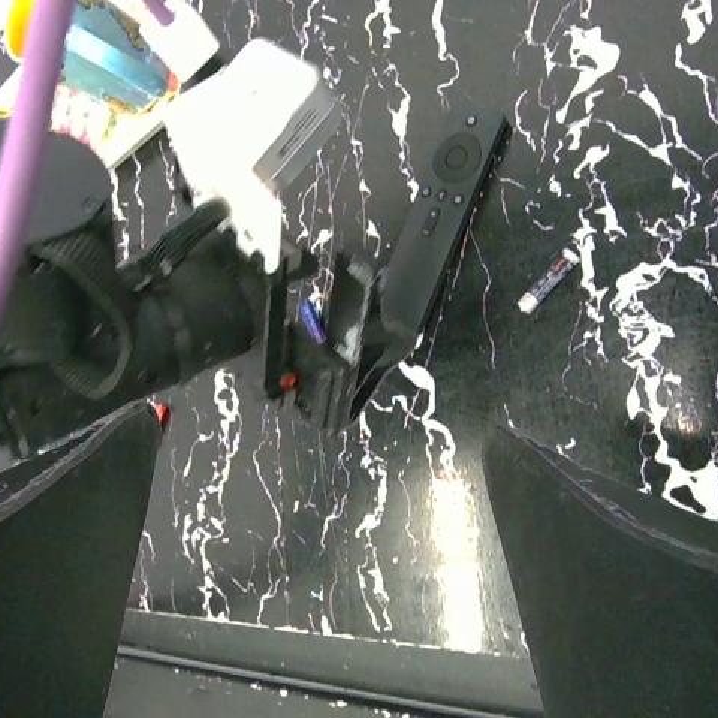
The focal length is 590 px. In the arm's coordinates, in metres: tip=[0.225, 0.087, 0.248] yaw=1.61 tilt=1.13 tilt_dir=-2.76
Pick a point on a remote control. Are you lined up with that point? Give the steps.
Remote control: pixel (452, 180)
Spot straight below the gripper: (553, 446)
Offset right in the image ≈ -0.046 m
Offset up in the image ≈ 0.170 m
Image right, in the arm's axes = (cos(yaw), sin(yaw)) = (cos(1.61), sin(1.61)) = (-0.039, 0.999)
Image up, in the arm's axes = (-sin(yaw), cos(yaw)) = (-0.999, -0.039)
Move = offset right × image right + offset up × image up = -0.046 × (-0.039, 0.999) + 0.170 × (-0.999, -0.039) = (-0.168, -0.053) m
New position = tip + move = (0.225, 0.087) + (-0.168, -0.053) = (0.057, 0.034) m
Length of the move = √((-0.168)² + (-0.053)²) = 0.176 m
Lined up (within 0.02 m)? 0.176 ≥ 0.02, so no
